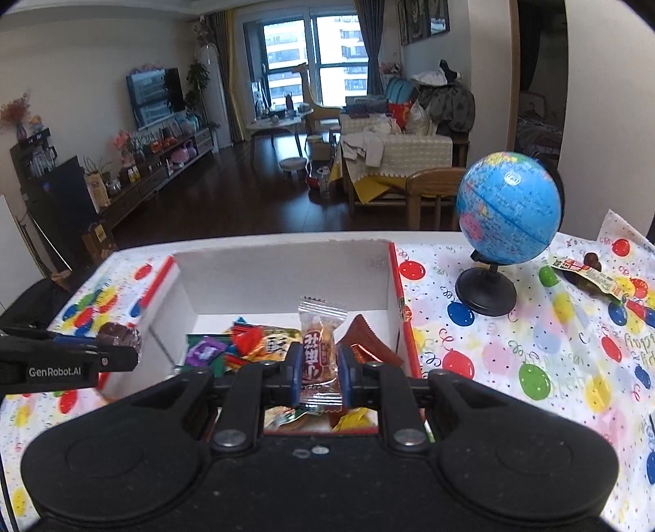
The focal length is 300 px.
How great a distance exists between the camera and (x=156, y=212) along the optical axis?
2671mm

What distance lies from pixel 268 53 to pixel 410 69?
233.2 cm

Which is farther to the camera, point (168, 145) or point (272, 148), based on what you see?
point (272, 148)

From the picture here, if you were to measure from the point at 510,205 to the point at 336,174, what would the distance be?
1860 mm

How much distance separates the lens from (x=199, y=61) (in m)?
3.434

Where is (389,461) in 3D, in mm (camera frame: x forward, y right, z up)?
(50, 13, -35)

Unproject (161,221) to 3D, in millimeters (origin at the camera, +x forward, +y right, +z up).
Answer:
(2484, -1465, 529)

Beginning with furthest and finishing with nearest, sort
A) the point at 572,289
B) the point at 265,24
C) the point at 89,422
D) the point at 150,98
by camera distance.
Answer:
1. the point at 265,24
2. the point at 150,98
3. the point at 572,289
4. the point at 89,422

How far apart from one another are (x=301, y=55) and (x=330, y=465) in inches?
204.14

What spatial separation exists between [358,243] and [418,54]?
3373 mm

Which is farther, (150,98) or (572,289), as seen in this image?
(150,98)

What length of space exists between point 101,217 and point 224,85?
3.085 m

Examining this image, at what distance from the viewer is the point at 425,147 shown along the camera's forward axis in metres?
1.694

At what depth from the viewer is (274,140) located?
13.263 ft

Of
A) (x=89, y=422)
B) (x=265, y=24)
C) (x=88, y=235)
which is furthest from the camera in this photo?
(x=265, y=24)

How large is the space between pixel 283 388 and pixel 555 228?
13.85 inches

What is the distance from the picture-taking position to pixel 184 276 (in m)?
0.386

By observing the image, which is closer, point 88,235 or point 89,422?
point 89,422

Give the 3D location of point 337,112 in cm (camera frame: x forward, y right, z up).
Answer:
(403.9, 23.2, 246.7)

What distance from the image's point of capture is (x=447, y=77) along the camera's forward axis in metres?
1.585

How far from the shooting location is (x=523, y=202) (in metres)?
0.264

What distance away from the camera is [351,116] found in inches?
96.11

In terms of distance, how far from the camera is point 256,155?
3.704 metres
